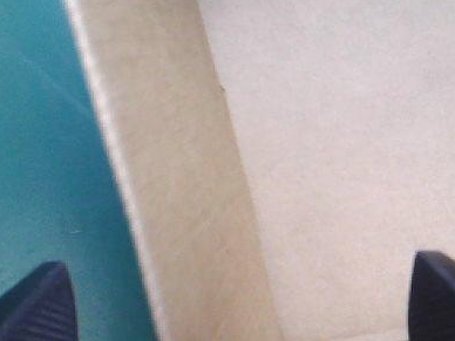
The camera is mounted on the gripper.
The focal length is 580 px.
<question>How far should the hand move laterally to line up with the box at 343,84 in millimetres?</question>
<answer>right 46 millimeters</answer>
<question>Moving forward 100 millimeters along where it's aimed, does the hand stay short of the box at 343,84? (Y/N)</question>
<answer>Y</answer>
